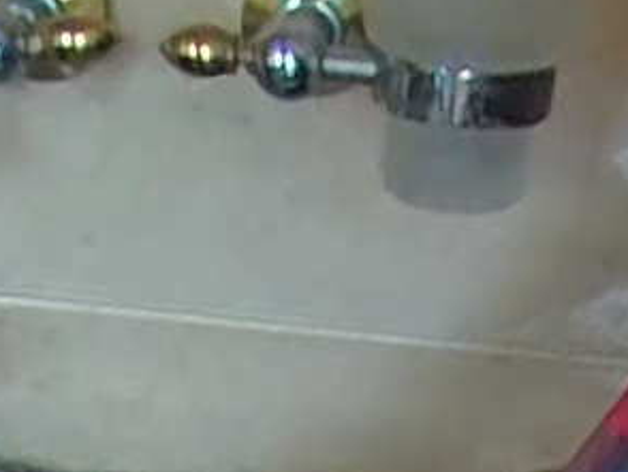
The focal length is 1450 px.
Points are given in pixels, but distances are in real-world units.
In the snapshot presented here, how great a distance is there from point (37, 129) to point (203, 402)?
0.152m

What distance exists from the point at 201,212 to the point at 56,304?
0.090m

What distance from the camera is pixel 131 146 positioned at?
2.083ft

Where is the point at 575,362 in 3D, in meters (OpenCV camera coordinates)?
(0.123, 0.059, 0.673)

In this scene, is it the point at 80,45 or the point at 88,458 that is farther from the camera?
the point at 88,458

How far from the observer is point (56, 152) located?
25.14 inches

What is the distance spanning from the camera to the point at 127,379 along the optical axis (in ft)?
2.335

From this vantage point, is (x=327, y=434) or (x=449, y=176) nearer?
(x=449, y=176)

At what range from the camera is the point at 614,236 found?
64.2 centimetres

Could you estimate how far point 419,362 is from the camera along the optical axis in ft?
2.188

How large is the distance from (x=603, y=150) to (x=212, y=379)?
21.8 cm

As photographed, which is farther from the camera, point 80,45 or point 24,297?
point 24,297

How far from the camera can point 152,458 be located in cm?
72.0

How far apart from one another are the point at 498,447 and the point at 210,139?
20.4 cm

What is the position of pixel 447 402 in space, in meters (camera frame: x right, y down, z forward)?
(0.062, 0.078, 0.673)

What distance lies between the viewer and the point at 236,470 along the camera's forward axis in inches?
27.70

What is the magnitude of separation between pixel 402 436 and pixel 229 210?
0.136 m

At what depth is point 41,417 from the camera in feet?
2.379

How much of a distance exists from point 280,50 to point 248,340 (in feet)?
0.568

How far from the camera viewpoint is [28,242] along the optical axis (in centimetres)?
66.4

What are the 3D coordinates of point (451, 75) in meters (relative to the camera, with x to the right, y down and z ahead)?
(0.050, -0.058, 0.521)
